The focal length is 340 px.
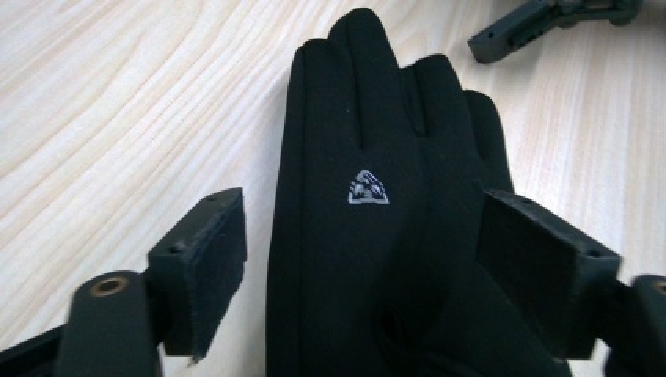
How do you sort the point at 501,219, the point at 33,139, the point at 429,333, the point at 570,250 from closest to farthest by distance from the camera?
the point at 570,250 → the point at 501,219 → the point at 429,333 → the point at 33,139

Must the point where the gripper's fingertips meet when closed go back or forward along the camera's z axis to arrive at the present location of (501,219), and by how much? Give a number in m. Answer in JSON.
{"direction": "back", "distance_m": 0.025}

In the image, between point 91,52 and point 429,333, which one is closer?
point 429,333

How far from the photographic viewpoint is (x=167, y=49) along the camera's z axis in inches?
7.28

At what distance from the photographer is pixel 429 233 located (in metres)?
0.13

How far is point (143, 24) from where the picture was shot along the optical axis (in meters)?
0.19

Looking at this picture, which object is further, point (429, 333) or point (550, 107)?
point (550, 107)

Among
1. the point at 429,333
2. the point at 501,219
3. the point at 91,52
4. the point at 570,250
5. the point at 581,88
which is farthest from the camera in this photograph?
the point at 581,88

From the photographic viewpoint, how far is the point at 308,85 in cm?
15.9

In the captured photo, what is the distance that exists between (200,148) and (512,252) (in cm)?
13.6

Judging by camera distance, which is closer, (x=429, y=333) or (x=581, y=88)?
(x=429, y=333)

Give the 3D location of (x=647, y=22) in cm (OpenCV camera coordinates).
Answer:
(22.4, -11.8, 24.2)

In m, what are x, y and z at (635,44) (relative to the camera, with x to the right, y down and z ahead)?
(0.205, -0.098, 0.230)

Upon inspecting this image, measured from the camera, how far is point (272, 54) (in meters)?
0.19

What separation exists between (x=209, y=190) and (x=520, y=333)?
129 mm

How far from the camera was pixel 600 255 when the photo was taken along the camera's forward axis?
0.212 feet

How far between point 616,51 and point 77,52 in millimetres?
327

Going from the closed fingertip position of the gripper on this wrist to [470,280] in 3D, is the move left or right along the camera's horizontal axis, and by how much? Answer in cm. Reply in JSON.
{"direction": "right", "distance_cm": 3.6}

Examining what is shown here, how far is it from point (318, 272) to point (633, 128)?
0.21 meters

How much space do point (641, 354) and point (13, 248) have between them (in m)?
0.19

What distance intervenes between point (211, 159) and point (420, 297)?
10.9 cm

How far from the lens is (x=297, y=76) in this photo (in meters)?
0.16

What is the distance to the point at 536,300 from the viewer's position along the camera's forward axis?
7.6 centimetres

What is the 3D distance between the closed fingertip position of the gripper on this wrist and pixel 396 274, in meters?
0.03

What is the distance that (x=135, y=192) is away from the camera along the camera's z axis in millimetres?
148

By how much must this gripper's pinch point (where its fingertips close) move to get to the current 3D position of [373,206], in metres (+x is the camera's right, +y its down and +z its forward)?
(0.006, 0.000, 0.020)

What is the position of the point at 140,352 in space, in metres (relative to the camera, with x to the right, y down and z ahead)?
(-0.027, 0.023, 0.048)
